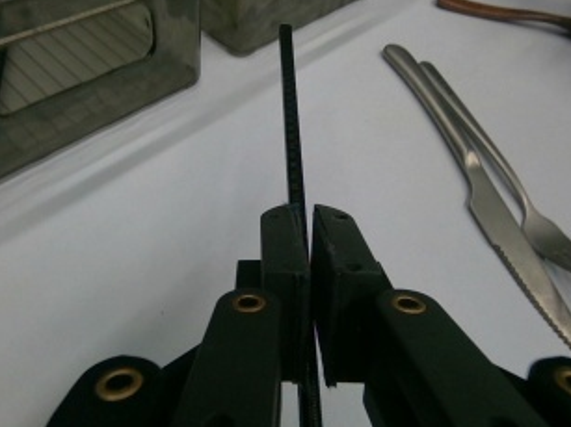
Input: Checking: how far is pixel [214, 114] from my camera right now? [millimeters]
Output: Around 233 mm.
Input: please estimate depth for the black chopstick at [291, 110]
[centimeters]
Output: Around 14.9 cm.
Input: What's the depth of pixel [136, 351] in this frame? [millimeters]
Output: Around 155 mm.
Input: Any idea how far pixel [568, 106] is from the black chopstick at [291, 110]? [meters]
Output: Around 0.248 m.
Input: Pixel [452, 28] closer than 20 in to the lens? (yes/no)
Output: Yes.
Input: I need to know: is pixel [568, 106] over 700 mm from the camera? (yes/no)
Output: No.
